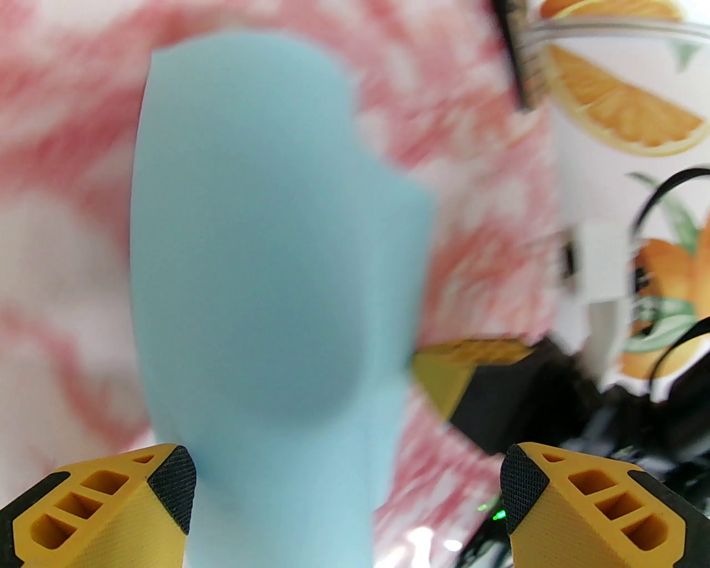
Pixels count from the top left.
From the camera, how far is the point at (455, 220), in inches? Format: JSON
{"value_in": 9.2}

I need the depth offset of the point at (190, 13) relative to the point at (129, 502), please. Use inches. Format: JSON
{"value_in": 1.3}

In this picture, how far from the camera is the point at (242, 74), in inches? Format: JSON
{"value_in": 4.3}

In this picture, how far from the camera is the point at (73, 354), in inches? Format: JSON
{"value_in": 3.3}

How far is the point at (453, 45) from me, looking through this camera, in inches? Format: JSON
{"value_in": 8.7}

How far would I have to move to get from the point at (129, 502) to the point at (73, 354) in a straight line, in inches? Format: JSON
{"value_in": 1.9}

